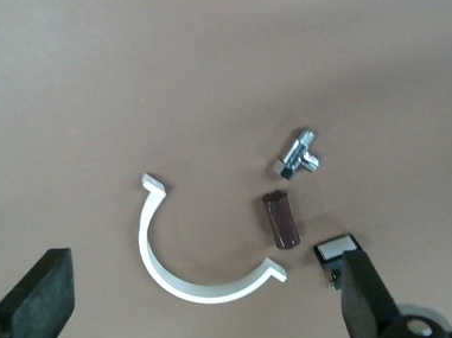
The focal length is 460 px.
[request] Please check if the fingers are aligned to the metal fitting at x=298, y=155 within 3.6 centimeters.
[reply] no
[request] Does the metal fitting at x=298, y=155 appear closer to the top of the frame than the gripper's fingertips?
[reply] Yes.
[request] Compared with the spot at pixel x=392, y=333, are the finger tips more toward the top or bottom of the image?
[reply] Top.
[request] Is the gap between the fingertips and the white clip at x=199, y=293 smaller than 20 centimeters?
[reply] no
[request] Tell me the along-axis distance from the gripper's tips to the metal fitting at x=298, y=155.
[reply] Approx. 0.339 meters.
